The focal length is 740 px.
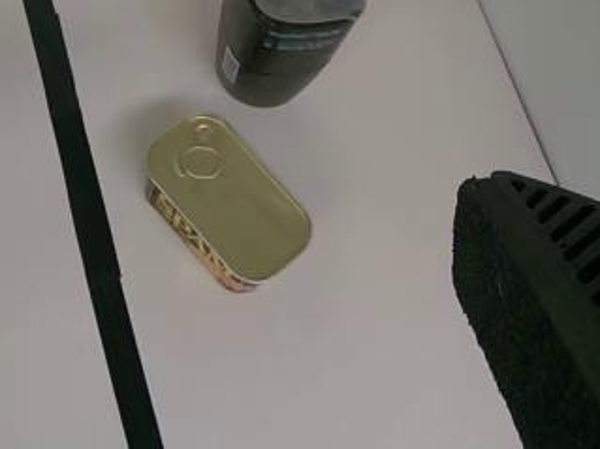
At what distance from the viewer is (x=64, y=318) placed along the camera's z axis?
41.7 centimetres

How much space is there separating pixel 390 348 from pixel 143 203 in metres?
0.17

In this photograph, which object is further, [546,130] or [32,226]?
[546,130]

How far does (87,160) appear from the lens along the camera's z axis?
44.3 cm

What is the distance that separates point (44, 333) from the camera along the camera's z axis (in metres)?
0.41

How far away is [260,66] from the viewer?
1.371ft

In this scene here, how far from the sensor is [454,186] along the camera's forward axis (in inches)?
19.76

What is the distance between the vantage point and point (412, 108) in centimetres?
51.1

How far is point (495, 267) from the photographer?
0.10 metres

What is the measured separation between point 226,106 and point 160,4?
0.279 feet

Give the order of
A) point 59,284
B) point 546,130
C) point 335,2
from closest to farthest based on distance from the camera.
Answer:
point 335,2 → point 59,284 → point 546,130

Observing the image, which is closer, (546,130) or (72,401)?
(72,401)

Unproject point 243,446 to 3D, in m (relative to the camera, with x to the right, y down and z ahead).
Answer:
(-0.032, 0.123, 0.424)

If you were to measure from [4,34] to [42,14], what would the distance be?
1.10 inches

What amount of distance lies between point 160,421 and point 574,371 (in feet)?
1.20

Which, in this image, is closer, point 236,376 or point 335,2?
point 335,2

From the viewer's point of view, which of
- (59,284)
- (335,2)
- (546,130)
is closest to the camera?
(335,2)

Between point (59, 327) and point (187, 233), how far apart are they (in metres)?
0.09

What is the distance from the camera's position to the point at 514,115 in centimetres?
53.1

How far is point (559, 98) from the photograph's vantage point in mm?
503

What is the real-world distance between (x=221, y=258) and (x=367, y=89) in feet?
0.58

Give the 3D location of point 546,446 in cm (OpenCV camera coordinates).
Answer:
(2.7, 2.4, 8.6)

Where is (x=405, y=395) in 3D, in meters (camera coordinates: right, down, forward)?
(0.062, 0.101, 0.456)
